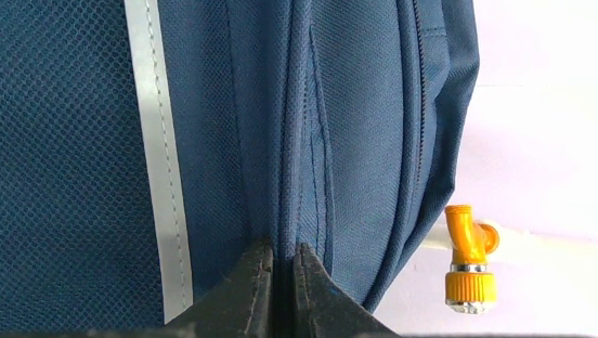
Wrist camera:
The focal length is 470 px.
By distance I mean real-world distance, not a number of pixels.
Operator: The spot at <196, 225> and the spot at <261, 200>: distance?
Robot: 2.2 cm
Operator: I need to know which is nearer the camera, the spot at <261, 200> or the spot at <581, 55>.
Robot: the spot at <261, 200>
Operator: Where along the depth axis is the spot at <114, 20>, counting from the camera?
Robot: 13.0 cm
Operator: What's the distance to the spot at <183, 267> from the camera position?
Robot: 14.1 cm
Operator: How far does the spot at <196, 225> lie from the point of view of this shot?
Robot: 14.0 cm
